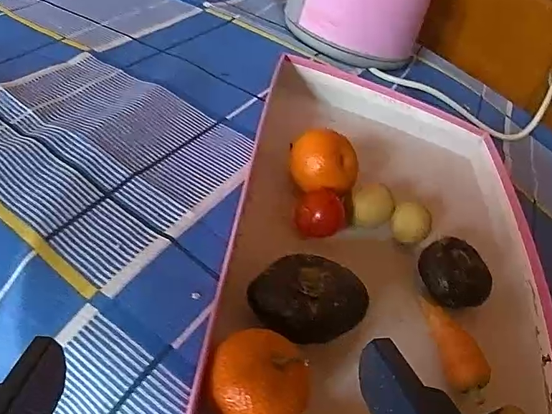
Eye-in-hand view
Question: From the camera's view, is it untrue that the red tomato seen at [318, 213] is not to the right of the carrot?
Answer: no

Question: To drag the carrot away from the centre of the photo, which way should it be pulled, left or right?
Answer: right

